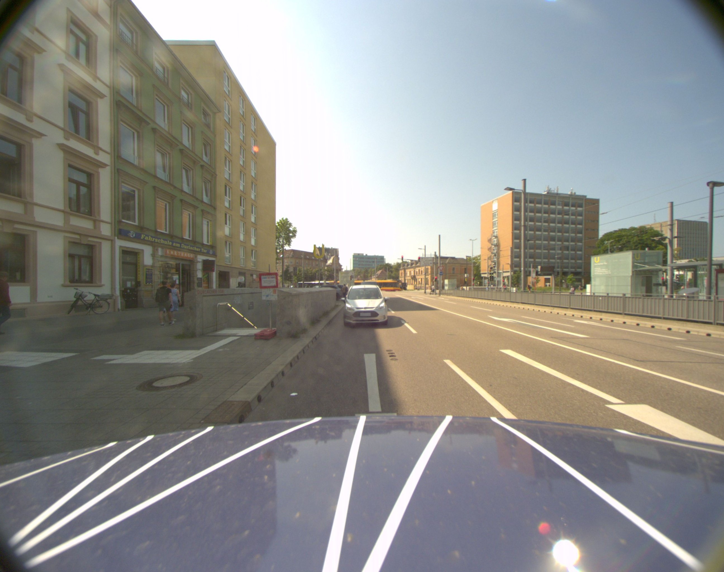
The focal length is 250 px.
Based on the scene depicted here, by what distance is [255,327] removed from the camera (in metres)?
10.8

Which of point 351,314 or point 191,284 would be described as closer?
point 351,314

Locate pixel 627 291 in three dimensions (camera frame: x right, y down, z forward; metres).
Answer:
(22.52, 0.19, 21.70)

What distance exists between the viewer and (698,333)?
27.1ft

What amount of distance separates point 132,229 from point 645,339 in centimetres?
2333

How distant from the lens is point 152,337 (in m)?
8.04

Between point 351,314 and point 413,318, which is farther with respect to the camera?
point 413,318

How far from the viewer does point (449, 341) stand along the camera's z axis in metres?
7.31

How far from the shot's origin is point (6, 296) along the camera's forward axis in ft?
23.4

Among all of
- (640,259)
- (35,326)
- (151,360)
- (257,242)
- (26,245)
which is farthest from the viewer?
(257,242)

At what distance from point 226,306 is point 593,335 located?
12.0m

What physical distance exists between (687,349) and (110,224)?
22955 mm

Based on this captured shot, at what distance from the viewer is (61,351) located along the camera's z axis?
6147 millimetres

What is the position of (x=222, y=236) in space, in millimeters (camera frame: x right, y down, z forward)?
(-13004, -4816, 23402)

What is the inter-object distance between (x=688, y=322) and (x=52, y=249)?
24719 millimetres

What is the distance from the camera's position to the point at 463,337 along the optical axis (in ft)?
25.5

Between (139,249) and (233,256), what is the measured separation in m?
10.5

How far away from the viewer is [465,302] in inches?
893

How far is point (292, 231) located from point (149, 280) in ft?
135

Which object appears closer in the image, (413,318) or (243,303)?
(243,303)

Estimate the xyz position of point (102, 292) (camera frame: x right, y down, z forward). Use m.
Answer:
(-13.17, 0.20, 12.86)

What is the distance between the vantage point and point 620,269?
868 inches

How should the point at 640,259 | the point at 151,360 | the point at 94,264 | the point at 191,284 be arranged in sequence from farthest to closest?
the point at 640,259, the point at 191,284, the point at 94,264, the point at 151,360
